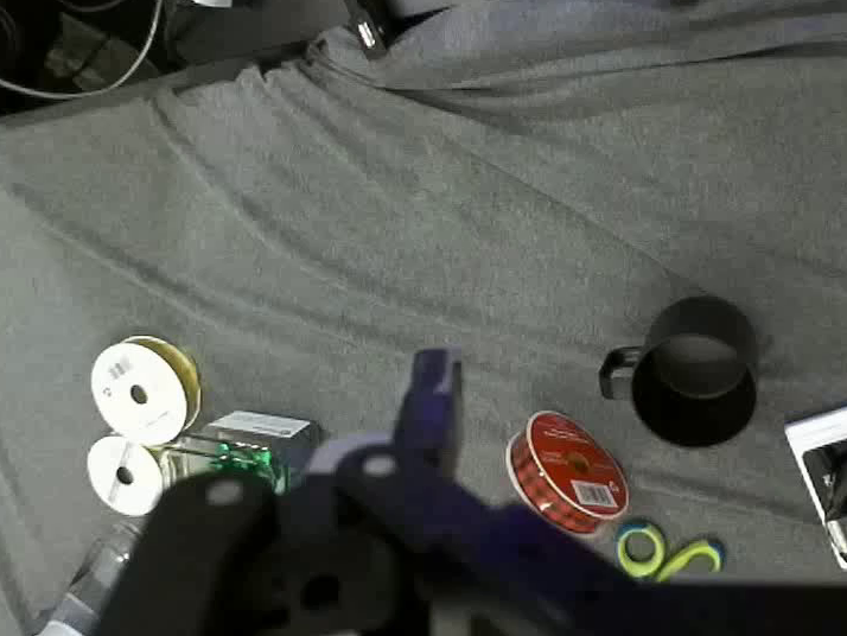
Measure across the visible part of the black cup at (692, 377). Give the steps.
Actual span ≈ 10.1 cm
Edge pixels: (640, 419), (752, 330)
Span in the image = √((752 − 640)² + (419 − 330)²) = 143 px
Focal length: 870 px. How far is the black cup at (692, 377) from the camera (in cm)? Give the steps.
Depth = focal length × actual span / span in the image = 870 × 10.1 / 143 = 61.4 cm
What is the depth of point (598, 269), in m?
0.669
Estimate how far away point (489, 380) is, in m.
0.720
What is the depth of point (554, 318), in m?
0.689
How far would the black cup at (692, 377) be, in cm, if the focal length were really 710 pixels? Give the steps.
Depth = focal length × actual span / span in the image = 710 × 10.1 / 143 = 50.1 cm
